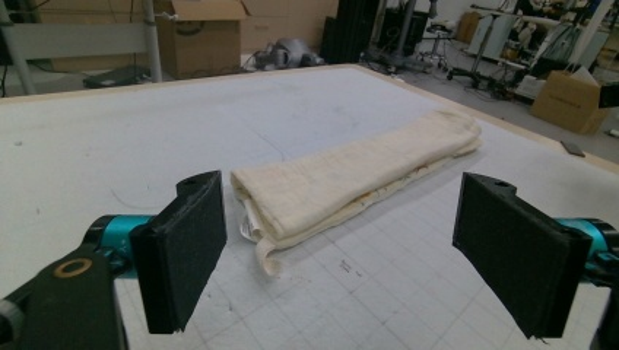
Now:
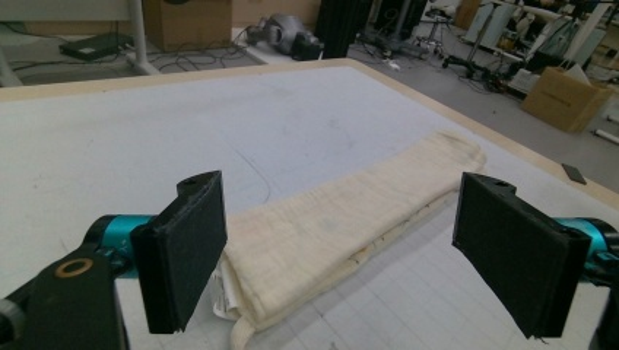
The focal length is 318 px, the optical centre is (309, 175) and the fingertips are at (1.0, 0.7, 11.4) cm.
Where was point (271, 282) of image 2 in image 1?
[287, 211]
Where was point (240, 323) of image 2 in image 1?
[262, 242]
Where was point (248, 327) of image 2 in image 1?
[269, 244]
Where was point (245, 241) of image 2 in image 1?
[264, 183]
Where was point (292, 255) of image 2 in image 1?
[305, 196]
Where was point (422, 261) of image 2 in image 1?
[423, 207]
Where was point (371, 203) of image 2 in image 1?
[373, 161]
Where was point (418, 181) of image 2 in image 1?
[416, 146]
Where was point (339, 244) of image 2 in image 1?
[345, 186]
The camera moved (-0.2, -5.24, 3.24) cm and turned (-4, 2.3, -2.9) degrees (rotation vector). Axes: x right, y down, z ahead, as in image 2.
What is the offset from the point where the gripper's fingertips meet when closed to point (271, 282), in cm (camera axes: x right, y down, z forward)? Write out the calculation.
In image 1: (287, 211)
Lens distortion: small
With the camera's turn undone = (287, 211) rotated by (4, -2.3, 2.9) degrees = (273, 187)
Parallax in y = 187 − 282 = -95 px
Pixels from centre = 187 − 175 = 12 px
Depth = (focal length × move down − pixels from centre × move ahead) ÷ parallax = (318 × (-5.24) − 12 × 3.24) ÷ (-95) = (-1666.32 − 38.88) ÷ (-95) = -1705.2 ÷ (-95) = 17.9 cm
Right of the camera = (x − centre x) × depth ÷ focal length = (271 − 309) × 17.9 ÷ 318 = -2.1 cm
Down from the camera = (y − centre y) × depth ÷ focal length = (282 − 175) × 17.9 ÷ 318 = 6.0 cm
Offset = (right, down, depth) − fingertips = (-2.1, 6.0, 17.9) − (1.0, 0.7, 11.4) = (-3.1, 5.3, 6.5) cm
Is that point where the fingertips would close? no
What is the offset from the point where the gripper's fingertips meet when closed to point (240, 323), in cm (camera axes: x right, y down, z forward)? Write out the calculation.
In image 1: (262, 242)
Lens distortion: small
With the camera's turn undone = (262, 242) rotated by (4, -2.3, 2.9) degrees = (247, 217)
Parallax in y = 217 − 323 = -106 px
Pixels from centre = 217 − 175 = 42 px
Depth = (focal length × move down − pixels from centre × move ahead) ÷ parallax = (318 × (-5.24) − 42 × 3.24) ÷ (-106) = (-1666.32 − 136.08) ÷ (-106) = -1802.4 ÷ (-106) = 17.0 cm
Right of the camera = (x − centre x) × depth ÷ focal length = (240 − 309) × 17.0 ÷ 318 = -3.7 cm
Down from the camera = (y − centre y) × depth ÷ focal length = (323 − 175) × 17.0 ÷ 318 = 7.9 cm
Offset = (right, down, depth) − fingertips = (-3.7, 7.9, 17.0) − (1.0, 0.7, 11.4) = (-4.7, 7.2, 5.6) cm
Is that point where the fingertips would close? no
